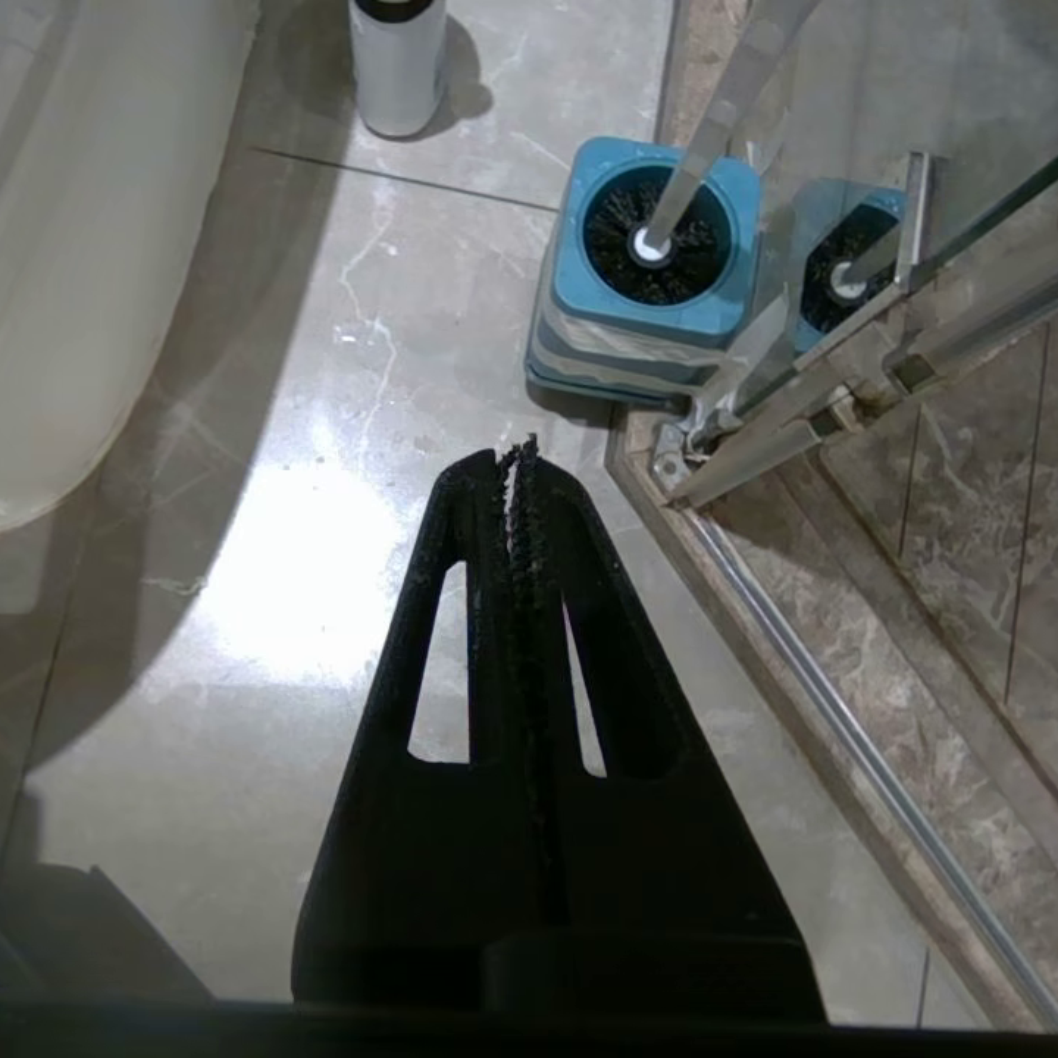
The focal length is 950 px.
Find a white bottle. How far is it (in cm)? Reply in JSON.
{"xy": [390, 90], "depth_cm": 62.5}
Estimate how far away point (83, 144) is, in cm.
46.1
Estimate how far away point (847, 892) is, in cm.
61.6
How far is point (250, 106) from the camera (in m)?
0.684
